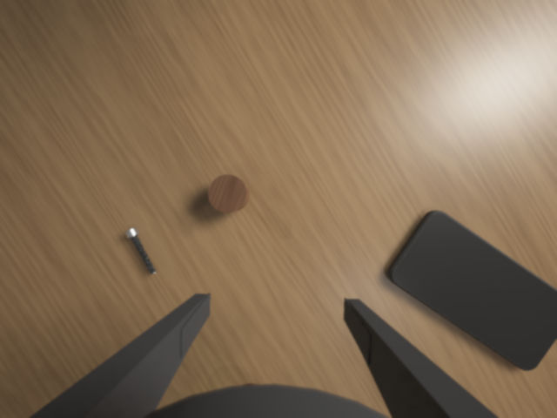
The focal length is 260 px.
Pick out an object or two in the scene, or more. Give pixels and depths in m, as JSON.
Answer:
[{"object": "bolt", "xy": [140, 248], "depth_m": 0.204}, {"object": "cylinder", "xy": [228, 193], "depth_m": 0.189}, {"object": "phone", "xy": [478, 289], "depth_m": 0.206}]

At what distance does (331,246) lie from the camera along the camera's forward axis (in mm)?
212

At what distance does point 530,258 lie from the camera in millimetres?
214

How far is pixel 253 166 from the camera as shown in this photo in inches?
8.21

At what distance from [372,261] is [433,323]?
0.073 m

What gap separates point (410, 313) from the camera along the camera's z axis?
0.703 feet

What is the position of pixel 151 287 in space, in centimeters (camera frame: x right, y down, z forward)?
(-10.4, 6.5, 21.1)

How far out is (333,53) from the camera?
206 millimetres

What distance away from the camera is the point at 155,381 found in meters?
0.079

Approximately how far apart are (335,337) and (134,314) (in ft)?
0.549

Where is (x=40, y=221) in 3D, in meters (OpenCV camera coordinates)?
(-0.193, 0.010, 0.208)

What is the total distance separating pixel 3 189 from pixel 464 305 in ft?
1.251

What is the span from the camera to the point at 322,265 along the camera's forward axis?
212mm

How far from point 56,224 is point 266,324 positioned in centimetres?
19.0

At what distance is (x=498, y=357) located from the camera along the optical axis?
0.216 meters
